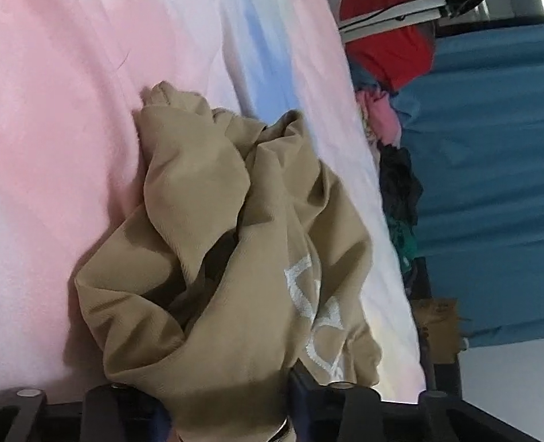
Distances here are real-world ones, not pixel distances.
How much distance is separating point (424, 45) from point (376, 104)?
28.5 centimetres

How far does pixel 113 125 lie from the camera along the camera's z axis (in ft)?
0.518

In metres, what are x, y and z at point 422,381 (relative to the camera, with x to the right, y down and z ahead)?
(0.356, 0.361, 0.895)

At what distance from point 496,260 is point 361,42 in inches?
47.18

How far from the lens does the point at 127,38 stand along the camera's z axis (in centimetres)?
17.6

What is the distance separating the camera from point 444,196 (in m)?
1.796

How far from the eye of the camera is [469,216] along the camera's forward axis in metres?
1.792

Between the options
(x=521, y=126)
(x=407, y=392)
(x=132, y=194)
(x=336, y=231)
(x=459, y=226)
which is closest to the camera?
(x=132, y=194)

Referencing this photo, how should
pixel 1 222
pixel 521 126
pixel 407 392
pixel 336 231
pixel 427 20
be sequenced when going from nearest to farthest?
1. pixel 1 222
2. pixel 336 231
3. pixel 407 392
4. pixel 427 20
5. pixel 521 126

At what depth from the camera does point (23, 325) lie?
10.5 cm

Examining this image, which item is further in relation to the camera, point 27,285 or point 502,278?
point 502,278

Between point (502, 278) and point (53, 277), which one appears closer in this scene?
point (53, 277)

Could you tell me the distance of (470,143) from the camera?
1648mm

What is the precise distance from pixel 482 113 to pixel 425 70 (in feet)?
1.416

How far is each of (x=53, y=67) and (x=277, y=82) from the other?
0.850 ft

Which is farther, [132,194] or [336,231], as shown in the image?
[336,231]

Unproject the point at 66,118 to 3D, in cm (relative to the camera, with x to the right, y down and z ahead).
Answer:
(-7.1, -3.8, 13.4)

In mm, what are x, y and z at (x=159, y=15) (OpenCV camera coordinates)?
(-57, -112, 204)

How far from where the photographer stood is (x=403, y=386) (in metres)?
0.726

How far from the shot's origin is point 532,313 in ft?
6.230

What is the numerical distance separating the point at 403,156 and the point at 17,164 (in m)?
1.518

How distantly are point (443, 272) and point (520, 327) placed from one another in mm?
596

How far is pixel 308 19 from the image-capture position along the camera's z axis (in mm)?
530
